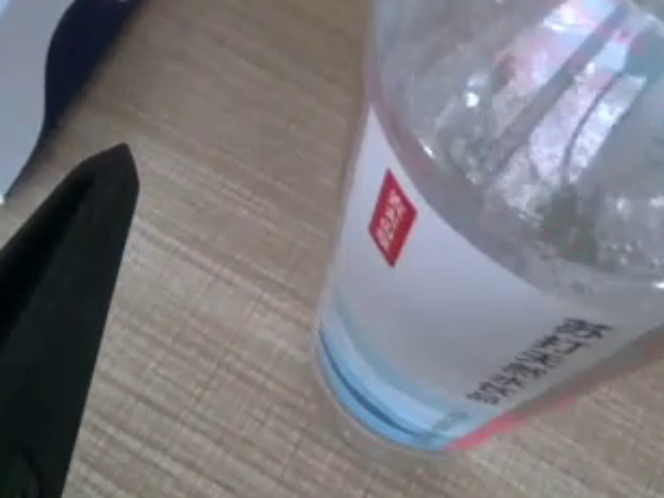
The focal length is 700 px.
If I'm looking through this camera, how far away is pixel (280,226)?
Depth: 23.1cm.
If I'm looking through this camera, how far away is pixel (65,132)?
Depth: 23.7cm.
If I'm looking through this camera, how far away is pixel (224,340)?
Depth: 21.6cm.
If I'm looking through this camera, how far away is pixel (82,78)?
Depth: 24.2cm.
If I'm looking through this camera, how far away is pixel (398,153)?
Depth: 9.3cm.
